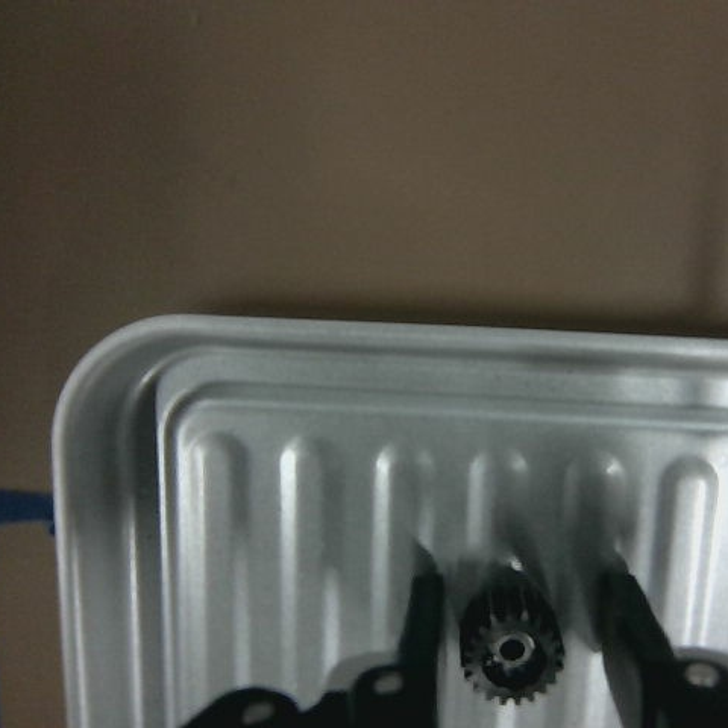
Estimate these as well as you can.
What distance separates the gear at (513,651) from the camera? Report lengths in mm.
149mm.
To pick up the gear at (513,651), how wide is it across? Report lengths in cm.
2cm.
